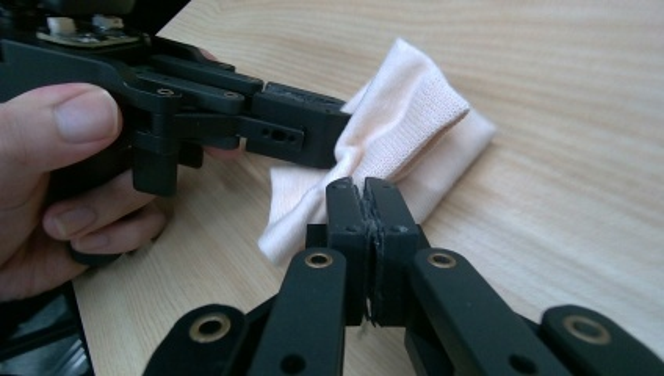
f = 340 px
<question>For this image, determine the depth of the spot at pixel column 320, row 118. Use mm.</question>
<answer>134 millimetres</answer>
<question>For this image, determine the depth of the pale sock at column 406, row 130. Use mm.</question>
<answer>101 millimetres</answer>
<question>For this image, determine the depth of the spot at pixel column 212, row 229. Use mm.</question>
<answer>171 millimetres</answer>
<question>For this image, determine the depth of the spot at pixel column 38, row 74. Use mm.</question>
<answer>115 millimetres</answer>
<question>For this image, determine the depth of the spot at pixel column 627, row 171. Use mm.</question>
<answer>104 millimetres</answer>
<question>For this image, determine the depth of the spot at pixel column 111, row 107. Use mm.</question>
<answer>112 millimetres</answer>
